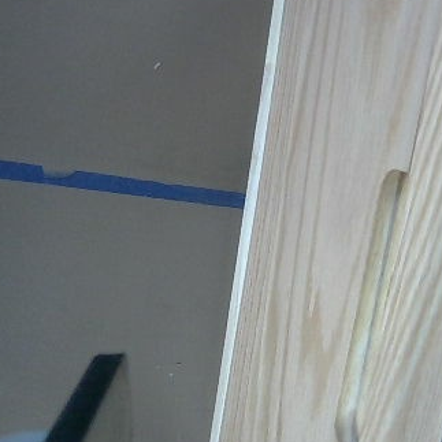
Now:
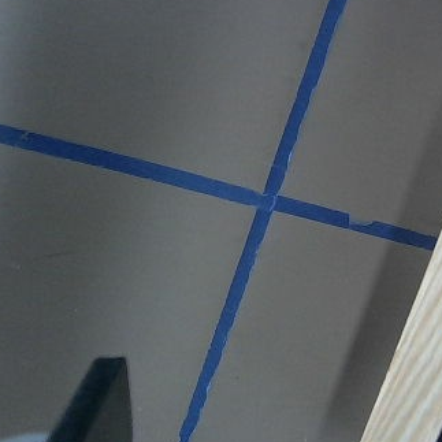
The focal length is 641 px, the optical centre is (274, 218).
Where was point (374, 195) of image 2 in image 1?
[66, 140]
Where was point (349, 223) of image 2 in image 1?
[43, 177]
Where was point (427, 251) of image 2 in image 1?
[150, 199]
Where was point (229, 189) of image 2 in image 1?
out of view
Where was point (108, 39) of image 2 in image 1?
out of view
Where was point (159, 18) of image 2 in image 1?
out of view
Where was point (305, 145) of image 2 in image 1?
out of view
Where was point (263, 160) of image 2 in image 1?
out of view
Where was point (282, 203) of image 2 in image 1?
out of view
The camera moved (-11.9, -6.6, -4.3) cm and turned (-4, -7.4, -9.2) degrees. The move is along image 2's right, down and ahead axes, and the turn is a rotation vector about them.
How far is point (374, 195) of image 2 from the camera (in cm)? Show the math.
In image 1: (66, 140)
Lens distortion: small
Without the rotation = (66, 140) rotated by (4, 7.4, 9.2) degrees = (170, 72)
Shift in x = 170 - 374 = -204 px
Pixels from centre = 170 - 274 = -104 px
Depth = (focal length · move right - pixels from centre · move ahead) / shift = (641 · (-11.9) - (-104) · (-4.3)) / (-204) = (-7627.9 - 447.2) / (-204) = -8075.1 / (-204) = 39.6 cm
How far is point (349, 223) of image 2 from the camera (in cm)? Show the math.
In image 1: (43, 177)
Lens distortion: small
Without the rotation = (43, 177) rotated by (4, 7.4, 9.2) degrees = (144, 105)
Shift in x = 144 - 349 = -205 px
Pixels from centre = 144 - 274 = -130 px
Depth = (focal length · move right - pixels from centre · move ahead) / shift = (641 · (-11.9) - (-130) · (-4.3)) / (-205) = (-7627.9 - 559) / (-205) = -8186.9 / (-205) = 39.9 cm
